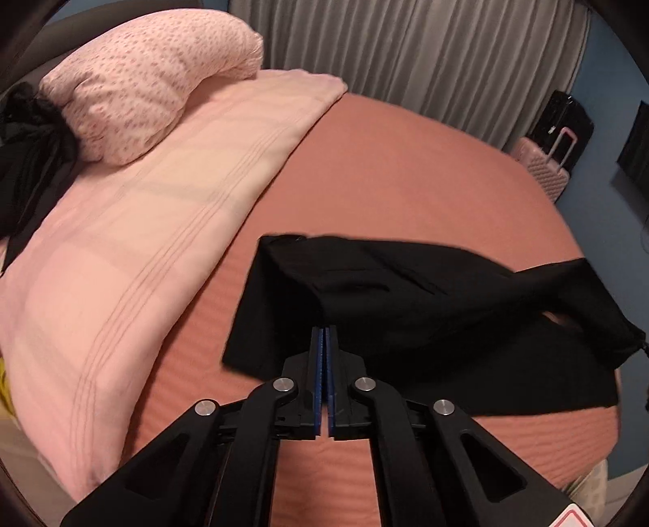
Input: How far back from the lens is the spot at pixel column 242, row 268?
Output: ~0.320 meters.
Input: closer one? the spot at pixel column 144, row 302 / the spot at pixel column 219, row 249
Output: The spot at pixel column 144, row 302.
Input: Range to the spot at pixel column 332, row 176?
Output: ~0.526 meters.
